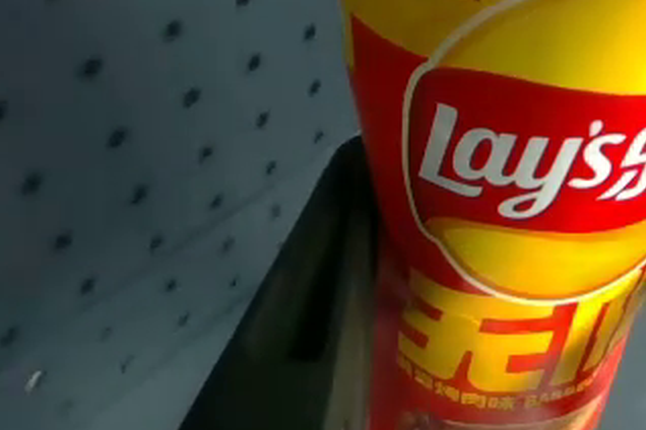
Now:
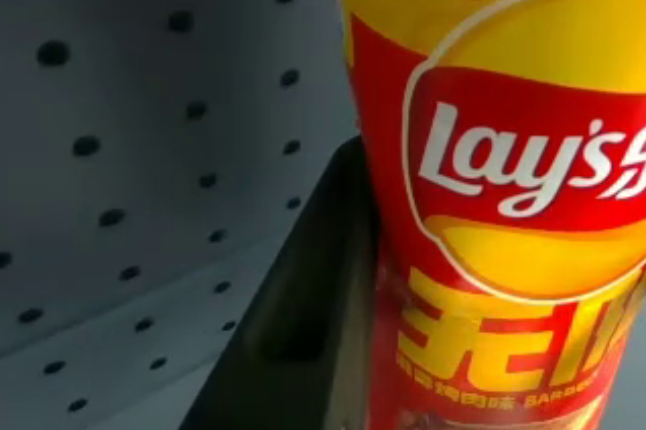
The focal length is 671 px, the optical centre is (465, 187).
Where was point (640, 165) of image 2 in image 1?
on the gripper
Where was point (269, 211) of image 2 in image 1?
[201, 213]
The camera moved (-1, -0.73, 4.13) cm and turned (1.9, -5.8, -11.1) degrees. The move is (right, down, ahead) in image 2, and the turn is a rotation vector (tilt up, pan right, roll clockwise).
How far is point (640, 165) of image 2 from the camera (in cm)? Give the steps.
In image 1: it moves with the camera, so can't triangulate
Depth ≈ 7.7 cm
